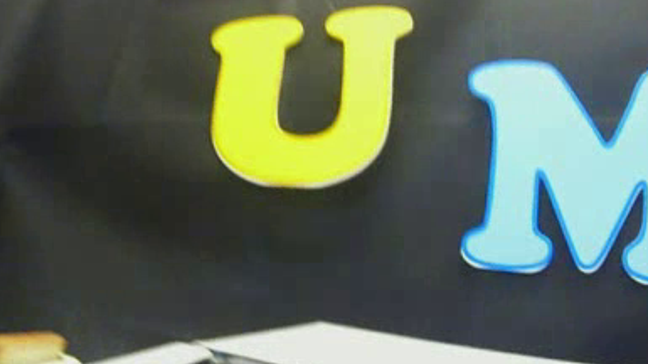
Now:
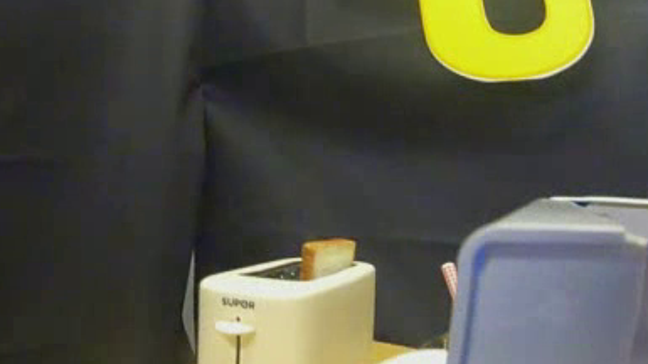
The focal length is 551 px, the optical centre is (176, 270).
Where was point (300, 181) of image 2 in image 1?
[65, 257]
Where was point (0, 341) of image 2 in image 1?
out of view
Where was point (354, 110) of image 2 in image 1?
[126, 191]
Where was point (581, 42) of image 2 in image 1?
[368, 151]
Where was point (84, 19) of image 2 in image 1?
out of view
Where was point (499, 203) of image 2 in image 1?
[241, 313]
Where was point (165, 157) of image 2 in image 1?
out of view
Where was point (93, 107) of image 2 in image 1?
out of view
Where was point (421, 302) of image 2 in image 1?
out of view
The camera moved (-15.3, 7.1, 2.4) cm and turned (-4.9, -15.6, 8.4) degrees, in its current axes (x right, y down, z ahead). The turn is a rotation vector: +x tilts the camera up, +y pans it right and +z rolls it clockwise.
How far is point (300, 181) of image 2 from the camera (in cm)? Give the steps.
In image 1: (65, 257)
Lens distortion: too large to triangulate
Depth ≈ 88.6 cm
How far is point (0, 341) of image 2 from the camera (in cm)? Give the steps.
In image 1: out of view, so can't triangulate
Depth ≈ 80.6 cm
